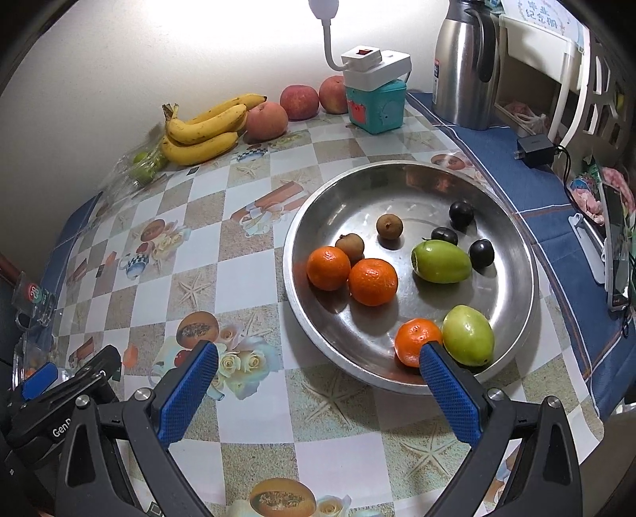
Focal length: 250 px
> Check whether the distance from the camera to point <357, 433> is below 300 mm. Reply YES or NO.
YES
> How far apart are point <125, 234> and point <253, 171> in real space, point to point?
255 mm
> how far away is point <345, 409> from the camera in this shot
164 mm
> Need to know the nearer one: point <436, 112> or point <398, 366>.
Point <398, 366>
> Depth estimate for point <253, 171>, please.
323 mm
> Can you tell how far point <136, 217> is from the camera?
336 mm
> Camera-to-point <125, 234> range?
324 mm
